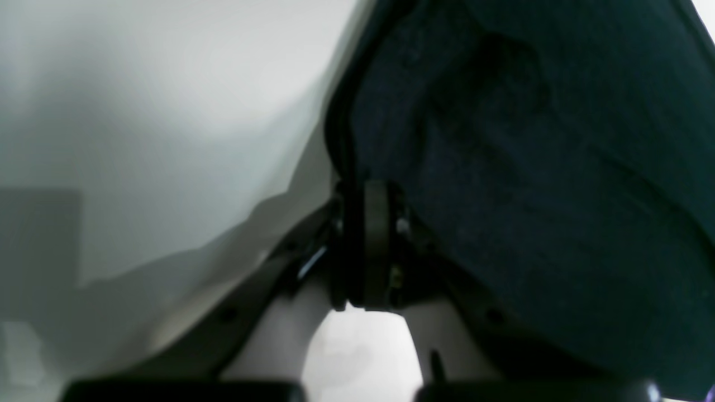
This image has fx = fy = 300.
The surface at (53, 119) is at a depth of 9 centimetres.
Seen from the camera, the surface at (165, 324) lies at a depth of 10 centimetres.
A string stretched from the surface at (257, 44) to the surface at (53, 119) would measure 6 centimetres.
The surface at (229, 199) appears at a camera distance of 11 centimetres.
